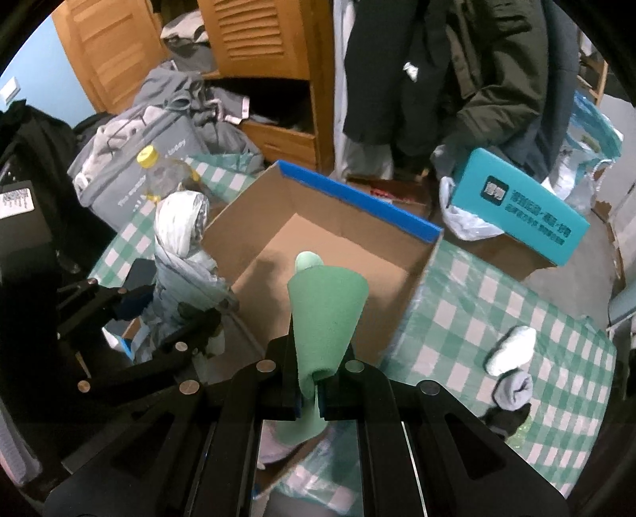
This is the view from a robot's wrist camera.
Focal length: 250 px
(1) Depth reading at the surface at x=275, y=183?
Solution: It's roughly 32.3 cm from the lens.
(2) Which is closest to the camera between the green foam sheet seen at x=324, y=310 and the surface at x=310, y=136?
Solution: The green foam sheet seen at x=324, y=310 is nearer.
(3) From the checked tablecloth seen at x=477, y=302, how far is the green foam sheet seen at x=324, y=310?
Solution: Around 31.7 cm.
